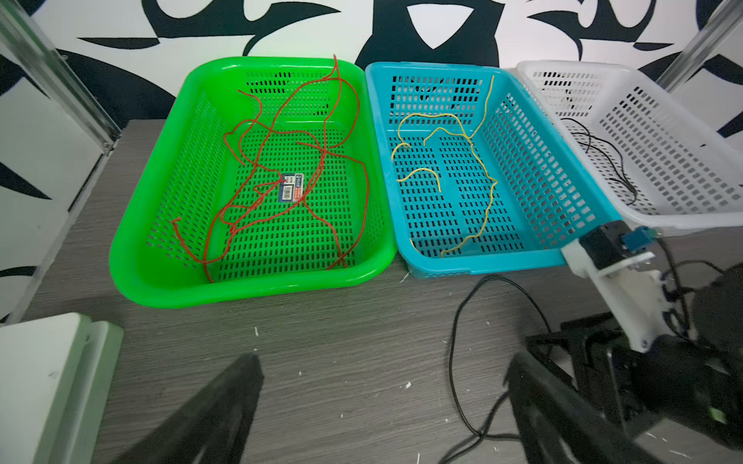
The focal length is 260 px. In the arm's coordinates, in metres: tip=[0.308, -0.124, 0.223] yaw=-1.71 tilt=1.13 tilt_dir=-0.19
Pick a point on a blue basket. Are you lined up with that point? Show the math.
Blue basket: pixel (550, 205)
Where the gripper would land if it went straight down: (360, 413)
Offset right in the image: about 0.261 m
Offset up in the image: about 0.226 m
Image right, in the arm's axes = (cos(yaw), sin(yaw)) = (cos(-1.71), sin(-1.71)) = (-0.139, -0.990)
Image up, in the arm's axes = (-sin(yaw), cos(yaw)) = (0.990, -0.139)
Move = offset right * image right + offset up * image up = 0.261 * (-0.139, -0.990) + 0.226 * (0.990, -0.139) = (0.187, -0.290) m
Goal = tip + move = (0.308, -0.124) + (0.187, -0.290) = (0.495, -0.414) m
Distance to move = sqrt(0.187^2 + (-0.290)^2) = 0.345 m
Lined up (within 0.02 m)? 0.345 >= 0.02, so no
